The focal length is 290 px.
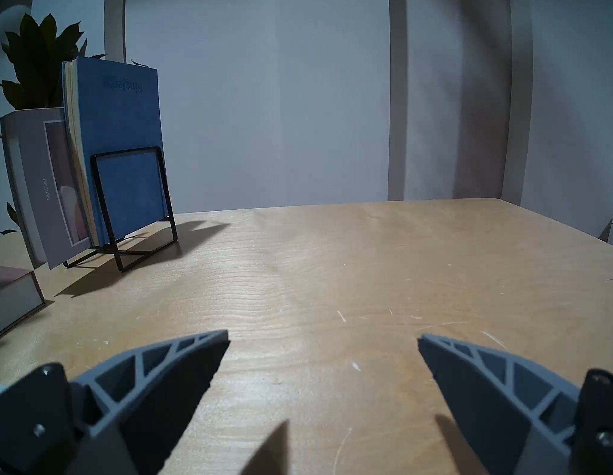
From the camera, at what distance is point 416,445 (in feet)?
0.415

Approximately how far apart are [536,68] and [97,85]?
6.102 feet

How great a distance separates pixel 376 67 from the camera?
4.160 feet

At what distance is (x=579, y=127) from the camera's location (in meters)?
1.355

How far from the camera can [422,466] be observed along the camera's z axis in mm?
115

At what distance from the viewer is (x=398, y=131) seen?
1.538 meters

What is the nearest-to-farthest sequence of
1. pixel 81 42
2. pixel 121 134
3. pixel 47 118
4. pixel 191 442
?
1. pixel 191 442
2. pixel 47 118
3. pixel 121 134
4. pixel 81 42

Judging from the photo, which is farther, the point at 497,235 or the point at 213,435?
the point at 497,235

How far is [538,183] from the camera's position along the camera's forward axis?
1.448 metres

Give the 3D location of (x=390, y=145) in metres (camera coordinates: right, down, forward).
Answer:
(0.453, -0.502, 1.558)

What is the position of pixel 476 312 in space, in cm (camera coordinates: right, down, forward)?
(14.2, 6.2, 22.6)

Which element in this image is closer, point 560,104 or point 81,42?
point 81,42

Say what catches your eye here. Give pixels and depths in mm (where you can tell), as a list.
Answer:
- black wire rack (130,206)
- thin blue book (126,124): 349 mm
- lavender-grey book (40,190): 259 mm

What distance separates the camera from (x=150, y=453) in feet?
0.216

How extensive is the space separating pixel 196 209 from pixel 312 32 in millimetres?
1047

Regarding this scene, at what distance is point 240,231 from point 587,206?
2.127 m

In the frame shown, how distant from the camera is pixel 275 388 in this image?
170 millimetres

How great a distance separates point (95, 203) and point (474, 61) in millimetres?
1854
